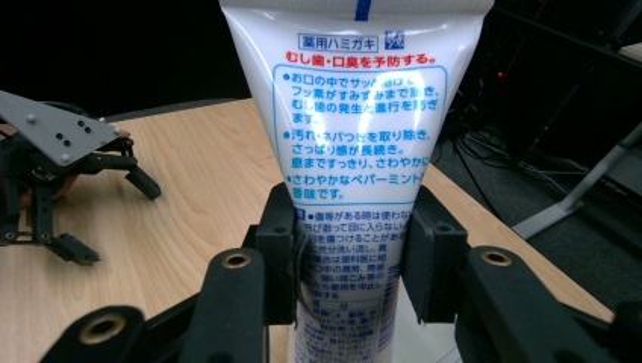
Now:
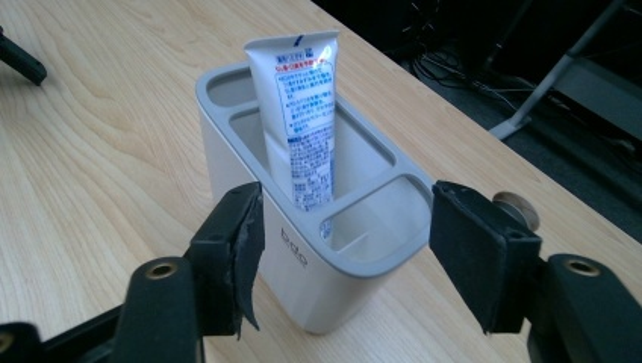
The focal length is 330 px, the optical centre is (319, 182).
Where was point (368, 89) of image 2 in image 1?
hidden
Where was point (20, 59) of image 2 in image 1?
[145, 183]
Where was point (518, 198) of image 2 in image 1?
hidden
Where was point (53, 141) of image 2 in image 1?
[161, 254]
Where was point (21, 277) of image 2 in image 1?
out of view
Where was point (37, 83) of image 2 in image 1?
[151, 199]
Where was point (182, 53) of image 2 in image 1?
[262, 169]
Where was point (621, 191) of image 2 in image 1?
out of view
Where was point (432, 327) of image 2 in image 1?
out of view
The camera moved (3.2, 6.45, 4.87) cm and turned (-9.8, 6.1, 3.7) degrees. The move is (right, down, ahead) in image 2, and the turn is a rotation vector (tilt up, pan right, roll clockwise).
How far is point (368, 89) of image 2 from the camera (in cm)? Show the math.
Match in image 1: hidden, so can't triangulate
Depth by eye ≈ 41.5 cm
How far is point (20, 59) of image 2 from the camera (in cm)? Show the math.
Match in image 1: (145, 183)
Lens distortion: small
Corrected for the turn = (145, 183) rotated by (9.8, -6.1, -3.7) degrees = (93, 138)
Disparity in y = 138 - 59 = 79 px
Pixels from centre = 138 - 182 = -44 px
Depth = (focal length · move down - pixels from centre · move ahead) / disparity = (330 · 6.45 - (-44) · 4.87) / 79 = (2128.5 - (-214.28)) / 79 = 2342.78 / 79 = 29.7 cm
